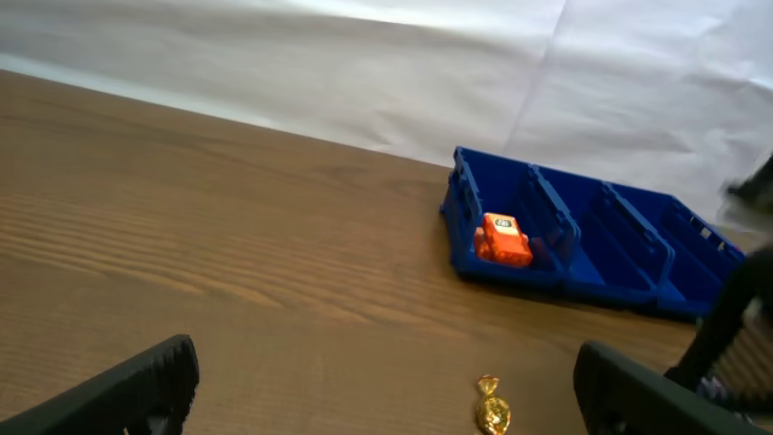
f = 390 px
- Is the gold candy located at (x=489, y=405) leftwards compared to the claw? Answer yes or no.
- No
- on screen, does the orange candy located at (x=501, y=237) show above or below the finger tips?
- Above
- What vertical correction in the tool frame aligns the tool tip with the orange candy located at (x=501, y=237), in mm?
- Down: 119 millimetres
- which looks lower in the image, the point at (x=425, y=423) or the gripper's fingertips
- The point at (x=425, y=423)
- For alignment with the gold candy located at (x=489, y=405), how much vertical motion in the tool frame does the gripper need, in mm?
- Down: 163 millimetres
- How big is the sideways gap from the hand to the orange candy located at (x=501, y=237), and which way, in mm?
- Right: 107 millimetres
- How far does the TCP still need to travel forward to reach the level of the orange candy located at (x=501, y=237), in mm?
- 281 millimetres
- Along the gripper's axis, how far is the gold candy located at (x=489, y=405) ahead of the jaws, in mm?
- 119 millimetres
